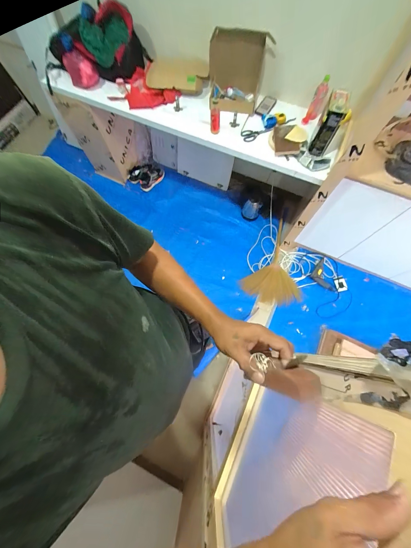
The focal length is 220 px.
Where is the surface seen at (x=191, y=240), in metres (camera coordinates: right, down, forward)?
(-0.131, -0.325, 2.088)

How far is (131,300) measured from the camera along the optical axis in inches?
10.78

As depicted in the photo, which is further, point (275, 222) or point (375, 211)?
point (275, 222)

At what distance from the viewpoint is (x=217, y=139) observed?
133.2 cm

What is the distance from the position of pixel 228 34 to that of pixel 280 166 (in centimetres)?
64.3

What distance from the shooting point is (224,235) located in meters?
2.058

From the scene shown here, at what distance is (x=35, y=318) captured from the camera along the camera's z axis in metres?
0.167

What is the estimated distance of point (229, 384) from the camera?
151.5cm

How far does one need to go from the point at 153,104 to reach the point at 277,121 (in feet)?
2.614

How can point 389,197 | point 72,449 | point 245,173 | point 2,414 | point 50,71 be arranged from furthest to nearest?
point 245,173 > point 50,71 > point 389,197 > point 72,449 > point 2,414

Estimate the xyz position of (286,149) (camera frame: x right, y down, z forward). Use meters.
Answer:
(0.471, -0.724, 1.257)

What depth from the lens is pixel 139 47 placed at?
4.436 ft

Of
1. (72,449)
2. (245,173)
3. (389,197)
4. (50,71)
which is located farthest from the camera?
(245,173)

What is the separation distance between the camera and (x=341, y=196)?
1.335 metres

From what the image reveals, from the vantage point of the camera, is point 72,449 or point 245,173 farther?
point 245,173

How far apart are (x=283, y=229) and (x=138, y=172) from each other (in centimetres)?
150.8

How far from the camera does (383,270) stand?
172.7 centimetres

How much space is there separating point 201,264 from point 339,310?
4.041 ft

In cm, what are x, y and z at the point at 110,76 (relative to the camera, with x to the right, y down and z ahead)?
(-61.7, -128.0, 140.1)

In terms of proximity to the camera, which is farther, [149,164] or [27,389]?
[149,164]

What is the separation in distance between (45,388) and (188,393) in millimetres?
1600

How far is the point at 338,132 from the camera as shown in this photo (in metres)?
1.206

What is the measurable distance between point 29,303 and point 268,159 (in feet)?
4.584
